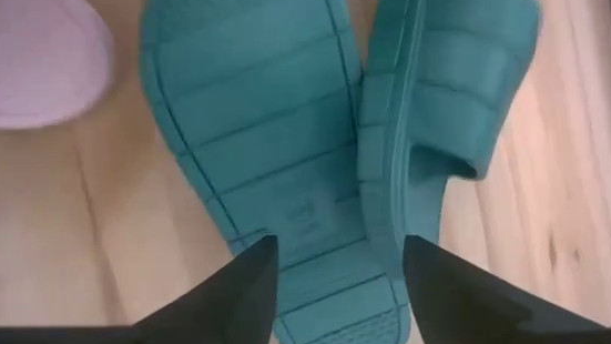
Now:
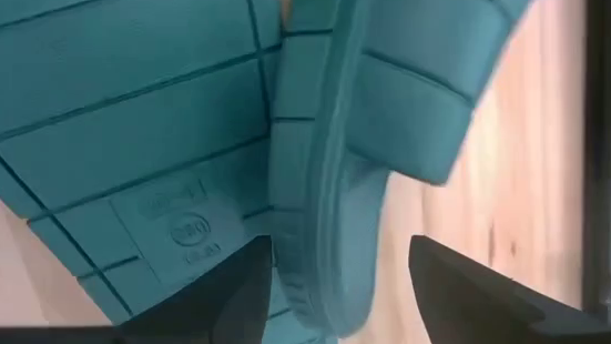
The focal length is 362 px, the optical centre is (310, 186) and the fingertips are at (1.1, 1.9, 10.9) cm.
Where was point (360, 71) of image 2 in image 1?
[415, 92]
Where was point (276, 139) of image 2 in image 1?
[361, 139]
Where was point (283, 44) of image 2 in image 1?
[363, 80]
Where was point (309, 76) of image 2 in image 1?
[383, 97]
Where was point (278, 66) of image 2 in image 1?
[361, 93]
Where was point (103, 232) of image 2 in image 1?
[250, 207]
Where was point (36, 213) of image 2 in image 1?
[208, 195]
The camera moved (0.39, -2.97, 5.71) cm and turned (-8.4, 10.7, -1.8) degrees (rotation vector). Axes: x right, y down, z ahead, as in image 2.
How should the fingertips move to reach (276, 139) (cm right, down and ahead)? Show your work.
Match in image 1: (361, 139)
Lens distortion: small
With the camera's turn undone = (361, 139) rotated by (8.4, -10.7, 1.8) degrees = (296, 85)
Shift in y = 85 - 139 = -54 px
Pixels from centre = 85 - 186 = -101 px
Depth = (focal length × move down - pixels from centre × move ahead) / shift = (362 × (-2.97) - (-101) × 5.71) / (-54) = (-1075.14 - (-576.71)) / (-54) = -498.43 / (-54) = 9.2 cm
Right of the camera = (x - centre x) × depth / focal length = (276 - 310) × 9.2 / 362 = -0.9 cm
Down from the camera = (y - centre y) × depth / focal length = (139 - 186) × 9.2 / 362 = -1.2 cm
Offset = (right, down, depth) - fingertips = (-0.9, -1.2, 9.2) - (1.1, 1.9, 10.9) = (-2.0, -3.1, -1.7) cm
Is that point where the fingertips would close? no
